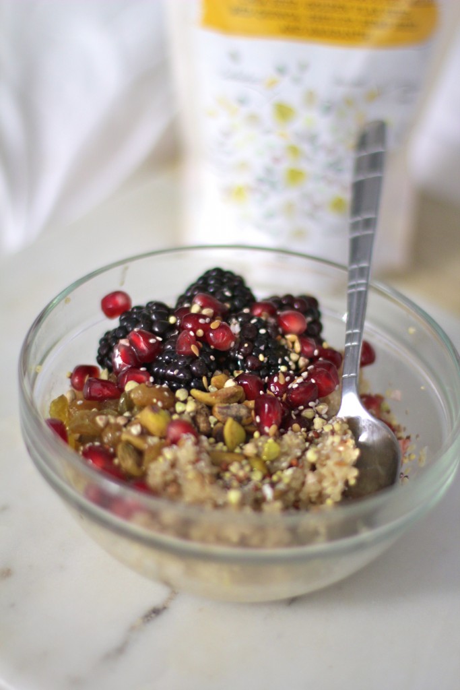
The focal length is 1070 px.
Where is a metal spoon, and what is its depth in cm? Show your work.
Position in the image: (359, 270)
Opposite edges: (365, 127), (368, 494)
Size in the image = √((368 − 365)² + (494 − 127)²) = 367 px
True size ≈ 12.2 cm
Distance from the camera = focal length × true size ÷ size in the image = 1070 × 12.2 ÷ 367 = 35.6 cm
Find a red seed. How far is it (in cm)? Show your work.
Position in the image: (102, 459)
Opposite edges: (85, 446), (123, 478)
Size in the image = √((123 − 85)² + (478 − 446)²) = 50 px
True size ≈ 1.4 cm
Distance from the camera = focal length × true size ÷ size in the image = 1070 × 1.4 ÷ 50 = 30.0 cm
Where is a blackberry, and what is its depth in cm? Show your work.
Position in the image: (220, 290)
Opposite edges: (187, 288), (252, 292)
Size in the image = √((252 − 187)² + (292 − 288)²) = 65 px
True size ≈ 2.2 cm
Distance from the camera = focal length × true size ÷ size in the image = 1070 × 2.2 ÷ 65 = 36.2 cm
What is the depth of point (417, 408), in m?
0.369
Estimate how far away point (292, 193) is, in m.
0.482
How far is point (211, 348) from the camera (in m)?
0.342
